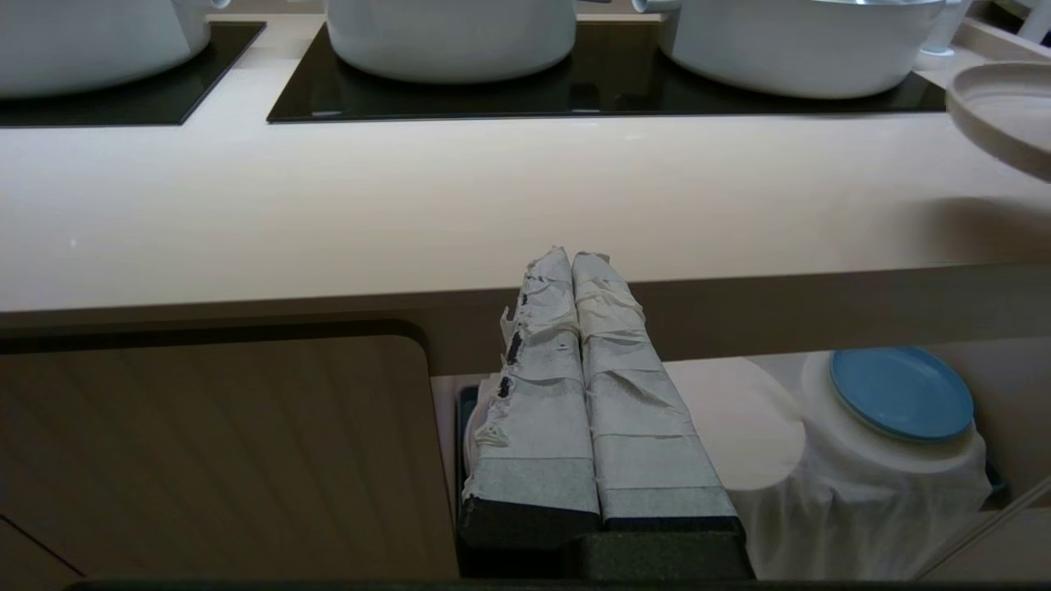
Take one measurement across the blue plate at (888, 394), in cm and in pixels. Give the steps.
True span ~ 19.2 cm
Edges: (839, 394), (970, 394)
Span in pixels = 970 - 839 = 131 px
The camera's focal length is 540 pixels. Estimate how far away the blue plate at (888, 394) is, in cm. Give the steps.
Depth = focal length * true span / span in pixels = 540 * 19.2 / 131 = 79.1 cm
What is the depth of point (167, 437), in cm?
44.2
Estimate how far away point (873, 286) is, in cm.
41.4
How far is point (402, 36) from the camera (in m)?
0.580
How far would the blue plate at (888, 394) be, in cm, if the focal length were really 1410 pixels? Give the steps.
Depth = focal length * true span / span in pixels = 1410 * 19.2 / 131 = 206.7 cm
